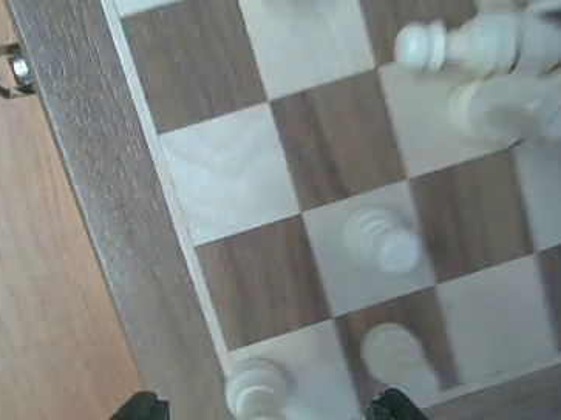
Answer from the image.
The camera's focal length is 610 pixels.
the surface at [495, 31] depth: 14.6 cm.
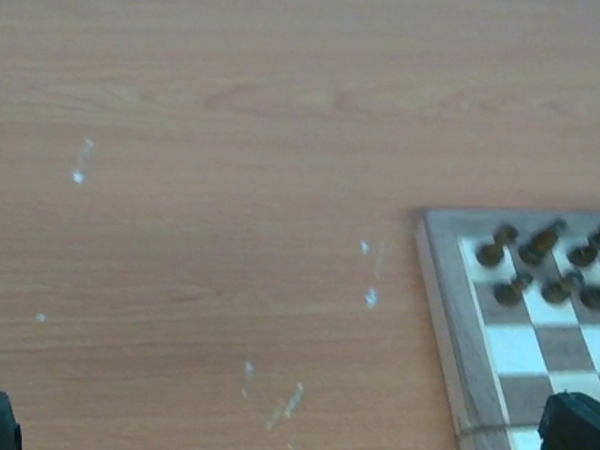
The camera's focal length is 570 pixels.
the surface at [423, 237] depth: 38.5 cm.
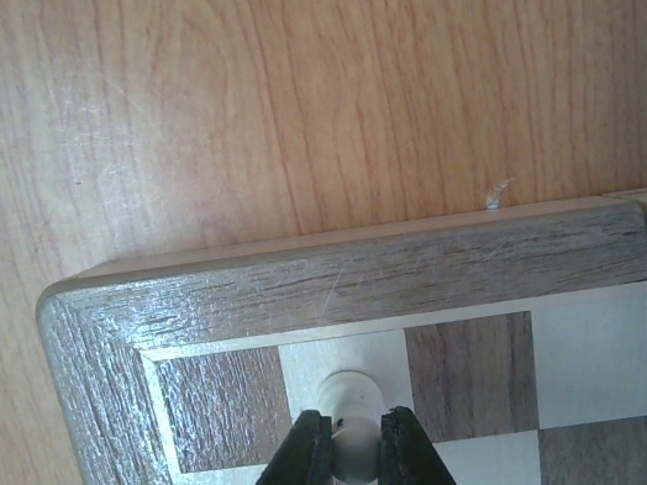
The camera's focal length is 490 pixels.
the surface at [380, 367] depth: 11.3 cm.
